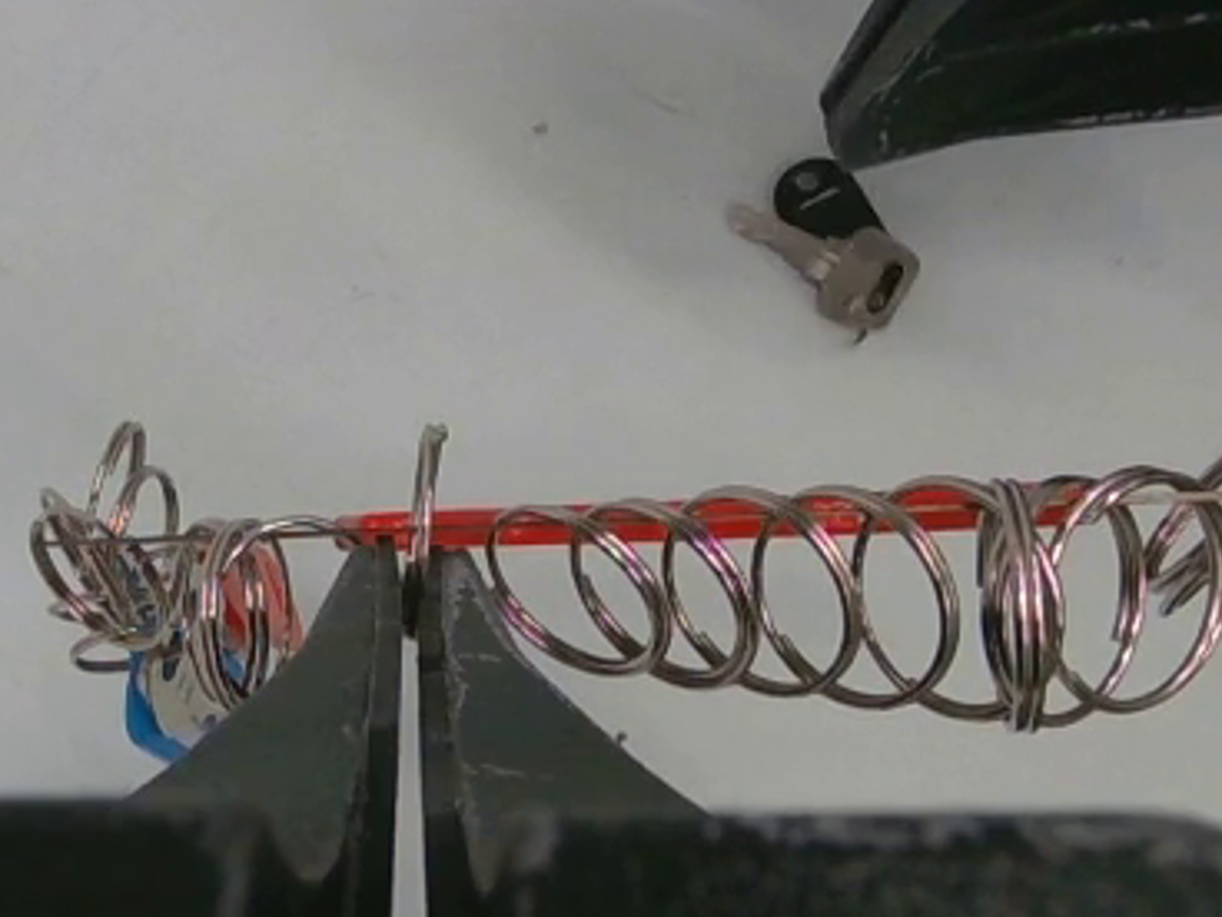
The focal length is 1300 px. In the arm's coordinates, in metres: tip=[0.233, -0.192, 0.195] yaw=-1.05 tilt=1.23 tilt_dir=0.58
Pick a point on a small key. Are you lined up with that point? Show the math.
Small key: at (825, 227)
Going straight down, the gripper lands at: (547, 738)
Gap right in the picture ≈ 0.078 m
Gap up in the picture ≈ 0.130 m
Picture right, in the arm's axes = (cos(yaw), sin(yaw)) = (cos(-1.05), sin(-1.05)) = (0.498, -0.867)
Picture up, in the arm's axes = (-sin(yaw), cos(yaw)) = (0.867, 0.498)
Move = gap right × picture right + gap up × picture up = 0.078 × (0.498, -0.867) + 0.130 × (0.867, 0.498) = (0.152, -0.003) m
New position = tip + move = (0.233, -0.192) + (0.152, -0.003) = (0.385, -0.195) m
Length of the move = √(0.152² + (-0.003)²) = 0.152 m
Lined up (within 0.02 m)? 0.152 ≥ 0.02, so no
